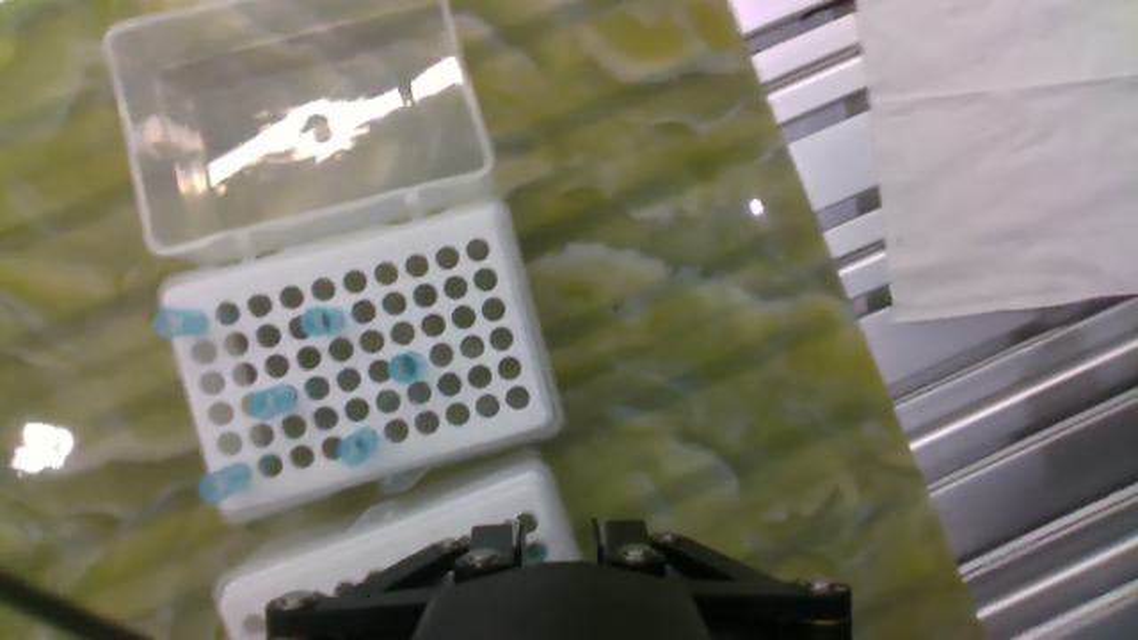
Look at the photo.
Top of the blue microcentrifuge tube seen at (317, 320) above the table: 6.6 centimeters.
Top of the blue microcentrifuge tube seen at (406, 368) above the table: 6.1 centimeters.
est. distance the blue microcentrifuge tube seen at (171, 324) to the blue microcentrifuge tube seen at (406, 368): 7.4 centimeters.
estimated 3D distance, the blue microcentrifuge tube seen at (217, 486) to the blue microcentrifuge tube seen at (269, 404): 3.2 centimeters.
